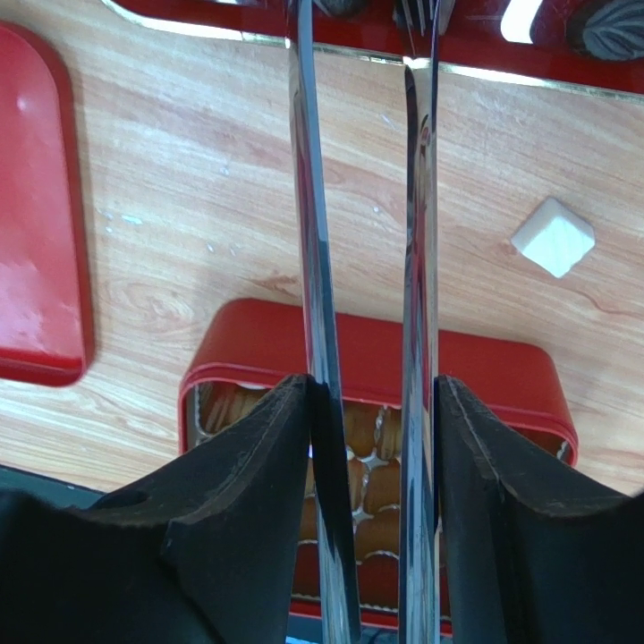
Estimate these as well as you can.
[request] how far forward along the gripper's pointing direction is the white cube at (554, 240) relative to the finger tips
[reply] 10.3 centimeters
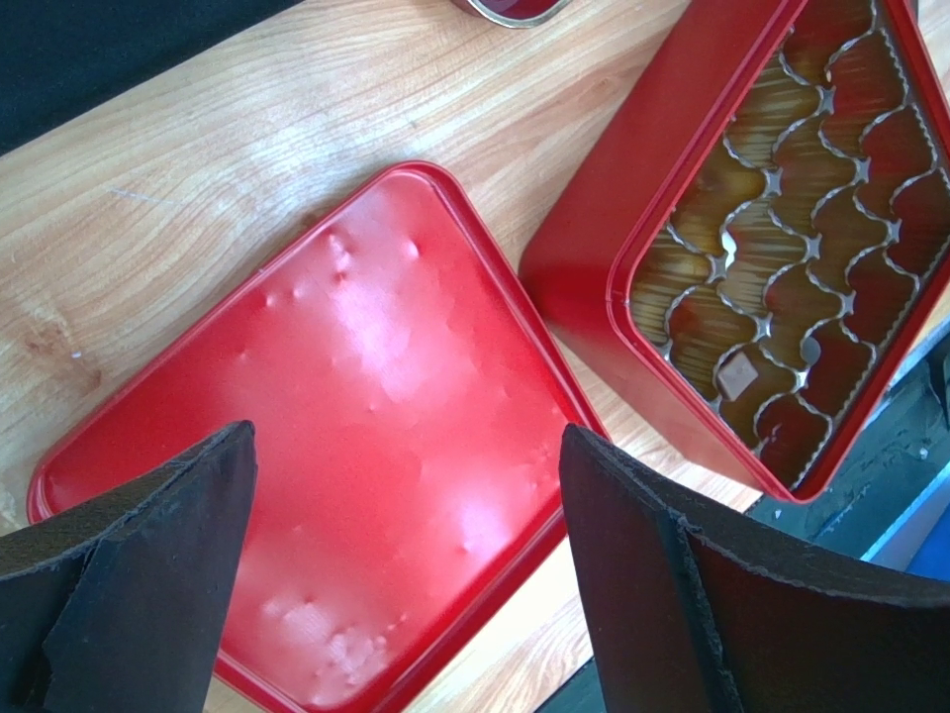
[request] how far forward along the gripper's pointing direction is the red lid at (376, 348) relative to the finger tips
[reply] 8.2 centimeters
